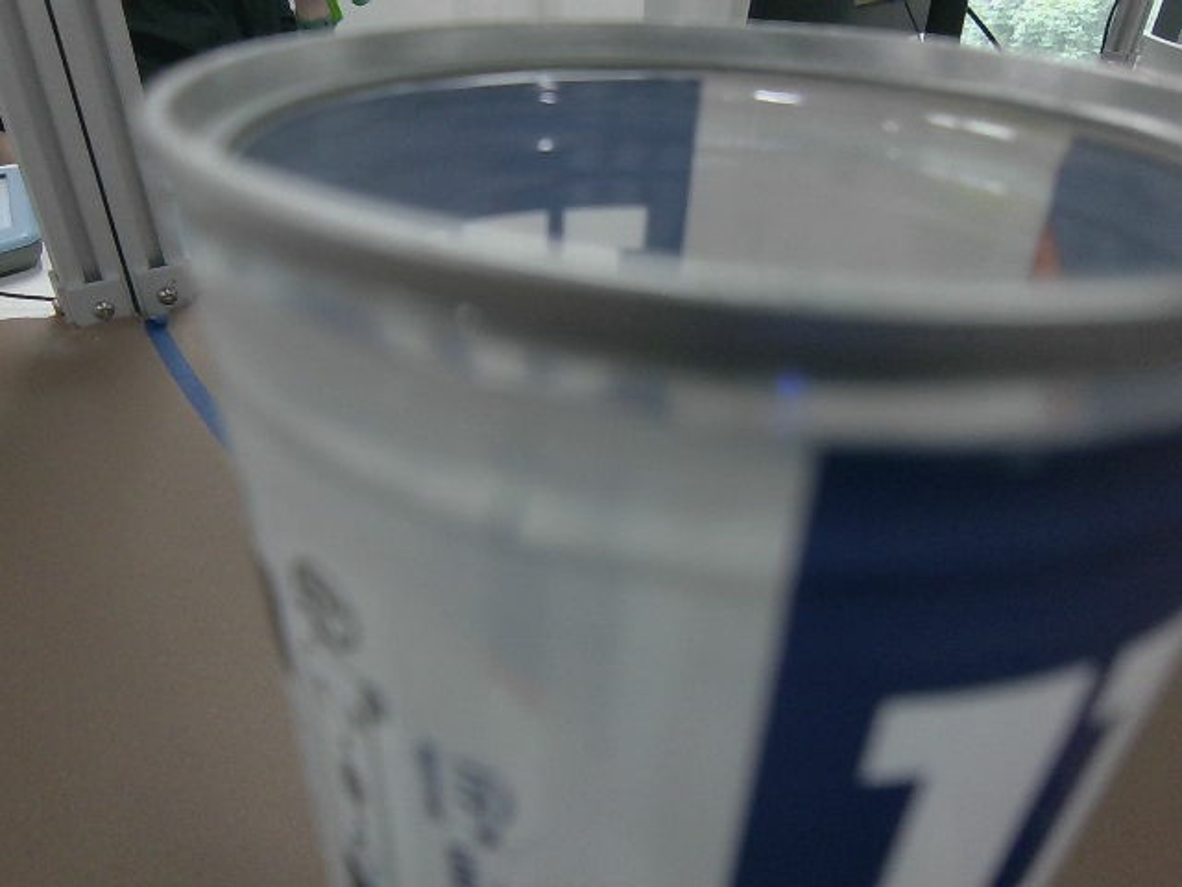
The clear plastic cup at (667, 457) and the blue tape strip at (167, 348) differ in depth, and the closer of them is the clear plastic cup.
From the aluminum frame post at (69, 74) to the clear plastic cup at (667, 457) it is 0.412 m.
